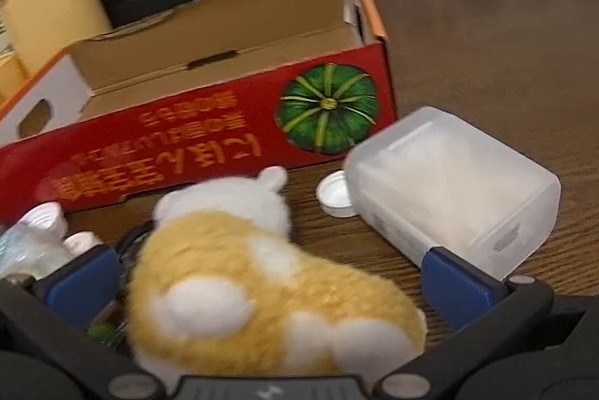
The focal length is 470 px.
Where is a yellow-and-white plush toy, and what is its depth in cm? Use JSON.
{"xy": [224, 296], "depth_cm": 12.3}
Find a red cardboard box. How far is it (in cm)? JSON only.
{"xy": [244, 79], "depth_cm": 25.1}
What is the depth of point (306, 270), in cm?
14.2
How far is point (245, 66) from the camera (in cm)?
45.2
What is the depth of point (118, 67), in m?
0.50
